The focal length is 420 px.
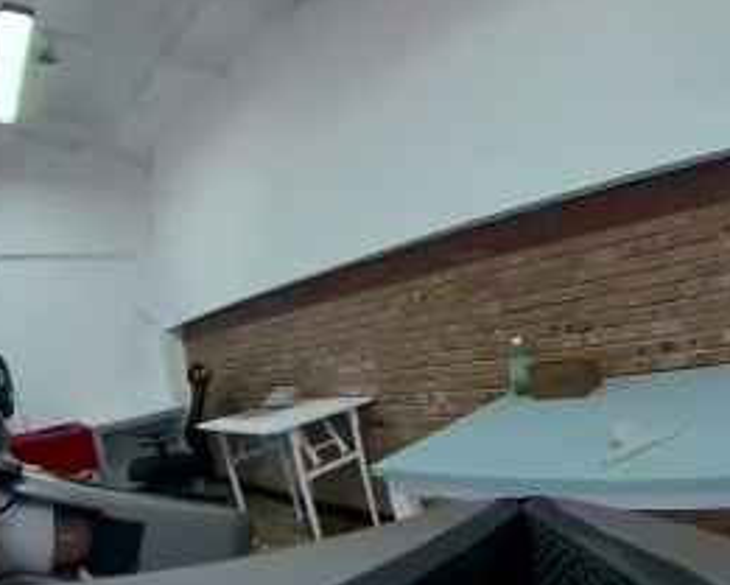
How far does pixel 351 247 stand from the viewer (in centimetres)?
198.1

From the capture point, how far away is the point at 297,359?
101.40 inches

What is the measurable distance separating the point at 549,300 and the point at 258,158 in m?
1.94

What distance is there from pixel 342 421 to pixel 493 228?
3.930ft

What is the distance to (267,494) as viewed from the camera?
308.2cm

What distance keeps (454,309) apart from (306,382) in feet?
3.82

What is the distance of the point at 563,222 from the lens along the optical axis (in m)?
1.35

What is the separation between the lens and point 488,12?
1.40 meters

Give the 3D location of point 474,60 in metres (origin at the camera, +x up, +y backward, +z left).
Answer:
(0.887, -1.454, -0.363)

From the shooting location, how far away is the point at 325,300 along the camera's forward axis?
2342mm

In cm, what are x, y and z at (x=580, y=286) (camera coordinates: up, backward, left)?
(2.1, -131.3, -72.8)

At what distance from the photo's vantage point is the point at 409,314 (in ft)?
6.24

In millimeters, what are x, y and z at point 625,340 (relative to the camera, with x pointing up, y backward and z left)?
(-163, -1197, -841)

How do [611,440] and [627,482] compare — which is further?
[611,440]

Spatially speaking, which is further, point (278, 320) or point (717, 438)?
point (278, 320)

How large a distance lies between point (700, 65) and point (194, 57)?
120.47 inches

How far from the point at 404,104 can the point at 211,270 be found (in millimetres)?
1961

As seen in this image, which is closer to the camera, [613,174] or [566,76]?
[613,174]

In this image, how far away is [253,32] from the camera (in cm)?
261.5

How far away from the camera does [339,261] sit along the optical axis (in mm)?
2045

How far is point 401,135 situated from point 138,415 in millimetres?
3440

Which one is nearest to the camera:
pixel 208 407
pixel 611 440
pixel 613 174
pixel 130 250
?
pixel 611 440

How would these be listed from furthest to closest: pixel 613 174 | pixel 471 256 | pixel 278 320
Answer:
pixel 278 320 > pixel 471 256 > pixel 613 174
